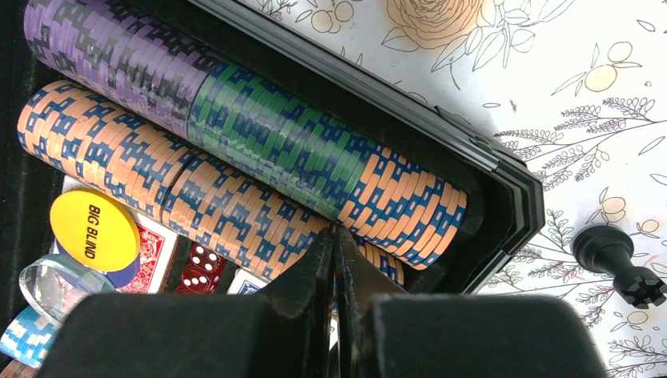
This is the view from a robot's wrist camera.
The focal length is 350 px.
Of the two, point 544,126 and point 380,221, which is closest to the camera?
point 380,221
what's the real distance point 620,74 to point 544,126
approx. 0.033 meters
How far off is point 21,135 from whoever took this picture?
approx. 0.145 meters
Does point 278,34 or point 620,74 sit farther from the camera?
point 620,74
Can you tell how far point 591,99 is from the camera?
approx. 0.145 meters
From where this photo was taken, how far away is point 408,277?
approx. 0.152 meters
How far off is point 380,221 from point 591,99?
approx. 0.105 meters
